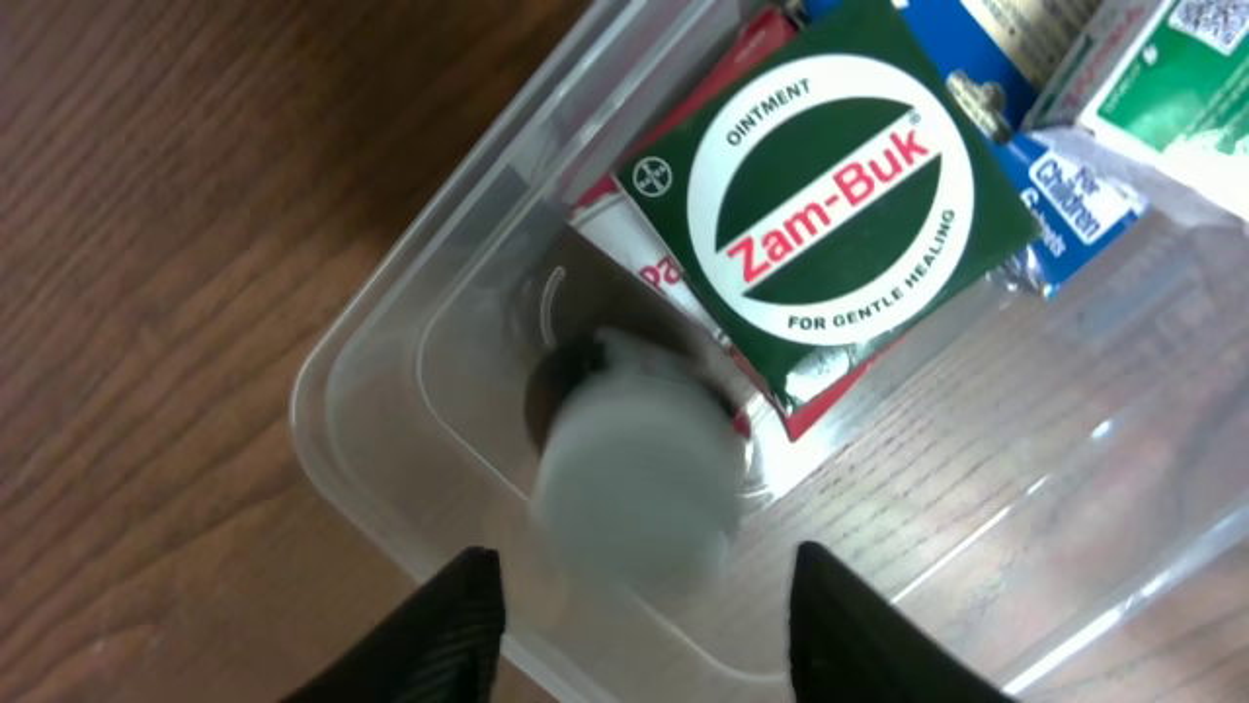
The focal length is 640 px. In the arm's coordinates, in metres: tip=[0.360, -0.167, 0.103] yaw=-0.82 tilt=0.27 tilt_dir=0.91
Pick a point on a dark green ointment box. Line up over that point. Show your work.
Dark green ointment box: pixel (826, 196)
Where the gripper would land: (642, 392)
Error right in the image: about 0.037 m
Error up in the image: about 0.059 m
Image right, in the arm's axes = (cos(yaw), sin(yaw)) = (cos(-0.82), sin(-0.82)) = (0.682, -0.731)
Image up, in the arm's axes = (-sin(yaw), cos(yaw)) = (0.731, 0.682)
Move = error right * image right + error up * image up = 0.037 * (0.682, -0.731) + 0.059 * (0.731, 0.682) = (0.068, 0.013) m
Goal = tip + move = (0.360, -0.167) + (0.068, 0.013) = (0.428, -0.154) m
Length of the move = sqrt(0.068^2 + 0.013^2) = 0.069 m
Lined up to begin with (within 0.02 m)? 0.069 >= 0.02, so no
